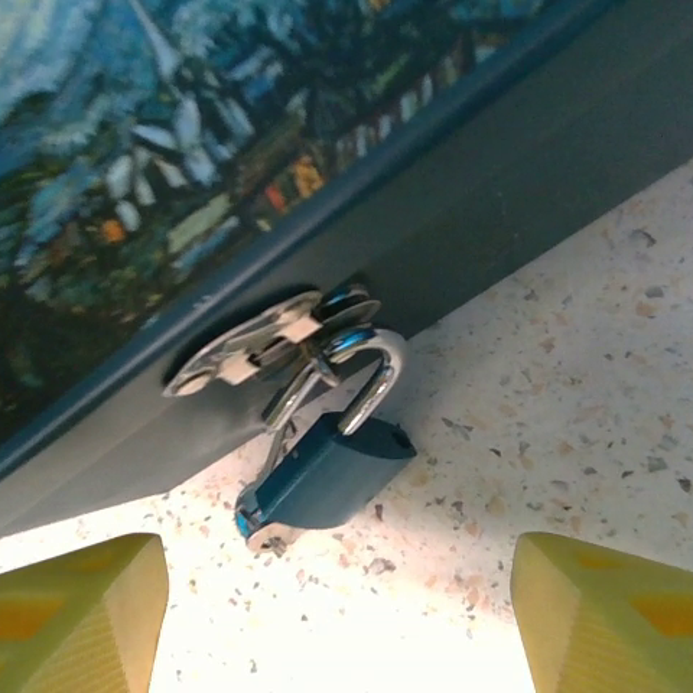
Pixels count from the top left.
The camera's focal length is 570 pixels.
**lateral/vertical alignment correction for the painted box at x=83, y=159
Measure in centimeters.**
left 2.9; up 6.4

**lateral/vertical alignment correction for the metal hasp at x=263, y=347
Measure in centimeters.**
left 0.9; up 4.3

**lateral/vertical alignment correction for the padlock at x=325, y=469
Measure in centimeters.**
left 0.2; up 0.7

**What forward advance puts the fingertips level with the padlock at x=325, y=469, in centimeters? Digits only.**
1.6

